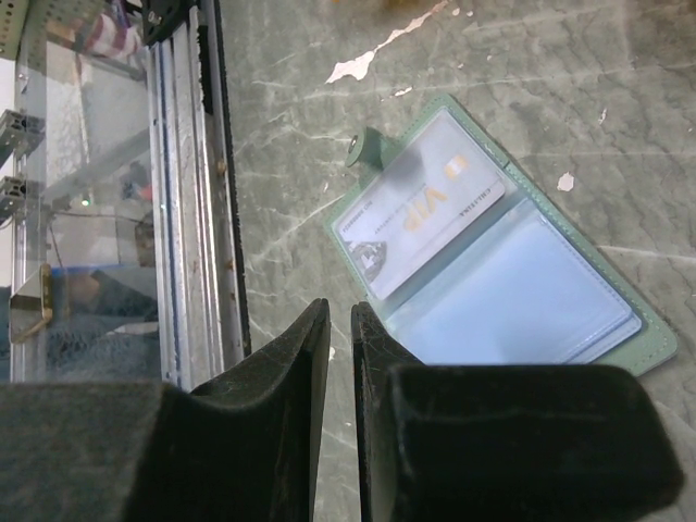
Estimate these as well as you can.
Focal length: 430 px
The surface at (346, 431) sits 0.248m from the camera.
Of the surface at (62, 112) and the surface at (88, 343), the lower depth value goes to the surface at (88, 343).
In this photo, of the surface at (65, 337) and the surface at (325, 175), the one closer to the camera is the surface at (325, 175).
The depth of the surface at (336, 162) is 0.269m.
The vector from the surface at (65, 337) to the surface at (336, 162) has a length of 0.473m.
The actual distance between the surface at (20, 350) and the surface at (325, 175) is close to 0.649m.
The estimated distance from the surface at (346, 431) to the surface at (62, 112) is 0.639m.
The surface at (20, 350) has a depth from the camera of 0.646m.
